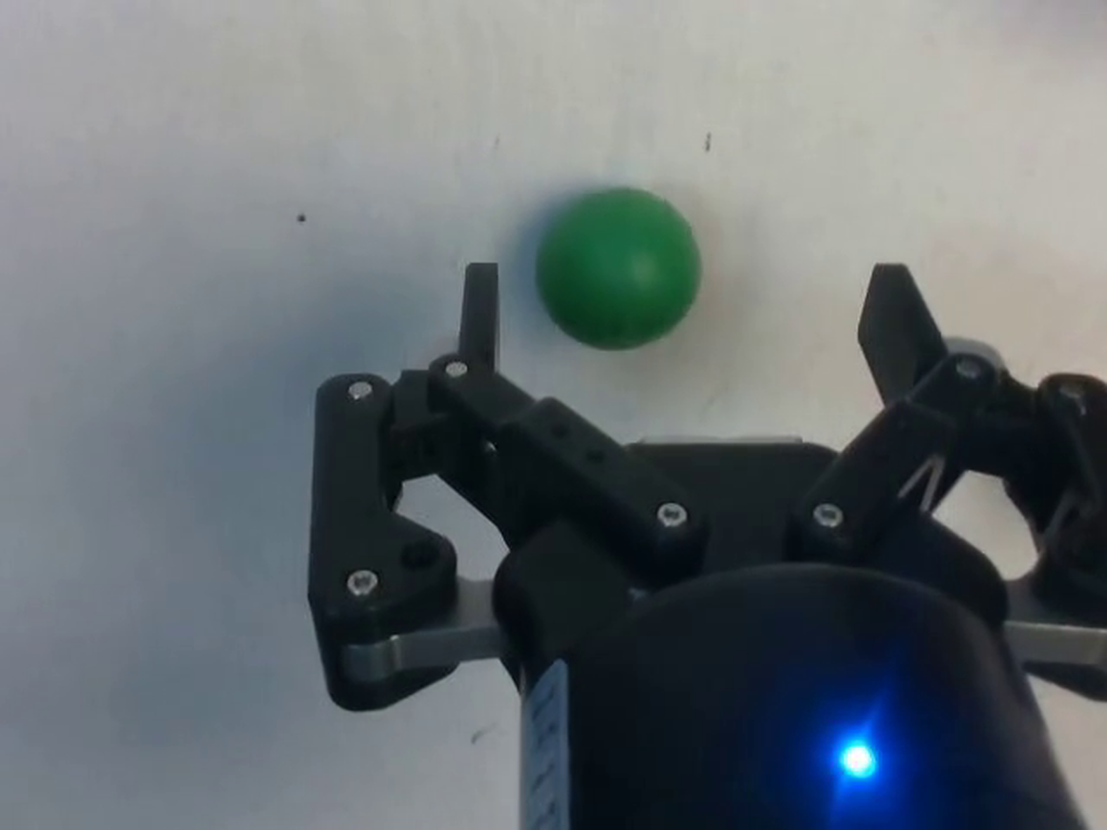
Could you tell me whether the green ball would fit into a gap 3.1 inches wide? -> Yes
